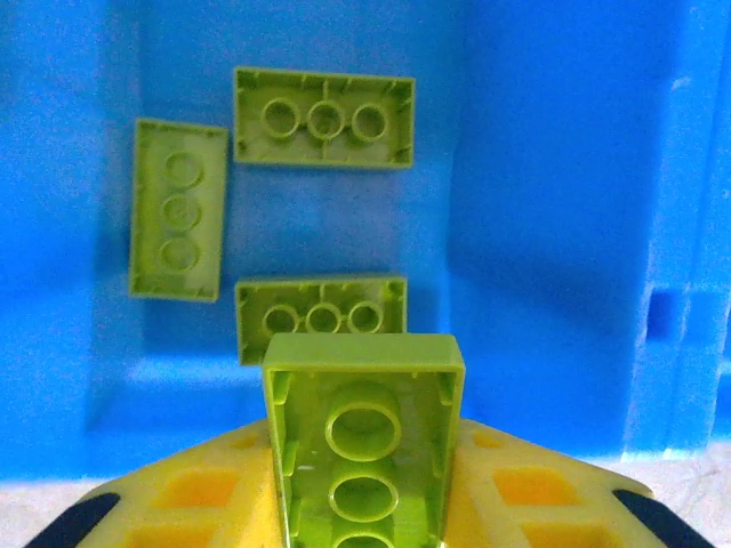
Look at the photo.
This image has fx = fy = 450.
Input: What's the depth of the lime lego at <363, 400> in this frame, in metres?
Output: 0.074 metres
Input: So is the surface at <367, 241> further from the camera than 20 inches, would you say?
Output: No
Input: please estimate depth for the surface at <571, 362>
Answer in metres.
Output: 0.118 metres
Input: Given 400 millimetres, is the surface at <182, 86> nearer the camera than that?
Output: Yes
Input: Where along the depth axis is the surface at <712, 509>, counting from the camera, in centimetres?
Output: 24.6 centimetres
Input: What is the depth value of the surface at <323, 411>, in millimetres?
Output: 79 millimetres
